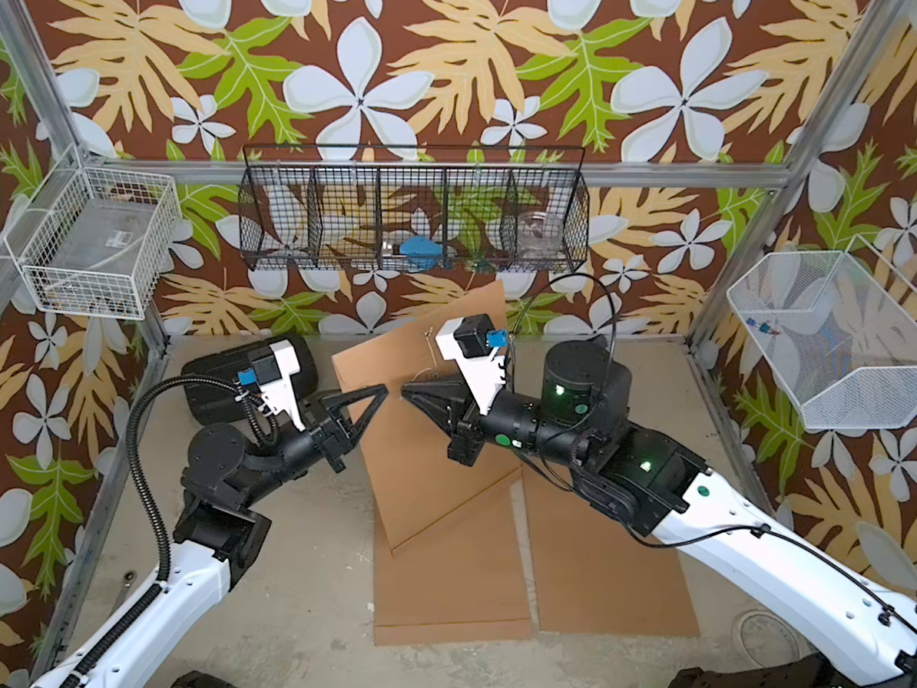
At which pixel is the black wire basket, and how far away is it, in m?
(386, 209), 0.991 m
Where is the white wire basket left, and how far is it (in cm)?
(114, 233), 88.5 cm
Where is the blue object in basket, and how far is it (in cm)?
(421, 252), 95.8 cm
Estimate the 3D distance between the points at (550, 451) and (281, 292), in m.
0.804
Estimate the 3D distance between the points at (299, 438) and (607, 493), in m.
0.316
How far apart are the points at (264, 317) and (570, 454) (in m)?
0.878
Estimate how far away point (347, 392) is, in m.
0.636
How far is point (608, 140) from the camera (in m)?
0.926
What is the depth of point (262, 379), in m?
0.581
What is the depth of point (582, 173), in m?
0.924
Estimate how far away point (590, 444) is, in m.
0.512
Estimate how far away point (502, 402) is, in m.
0.554
